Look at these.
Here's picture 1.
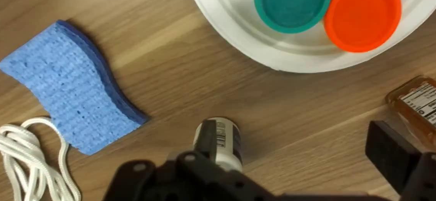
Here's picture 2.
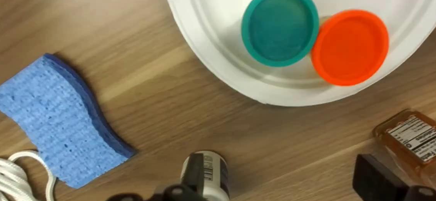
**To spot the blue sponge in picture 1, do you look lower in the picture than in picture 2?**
No

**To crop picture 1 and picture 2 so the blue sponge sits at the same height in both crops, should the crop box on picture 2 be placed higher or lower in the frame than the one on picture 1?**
Lower

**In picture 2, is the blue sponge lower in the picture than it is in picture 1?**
Yes

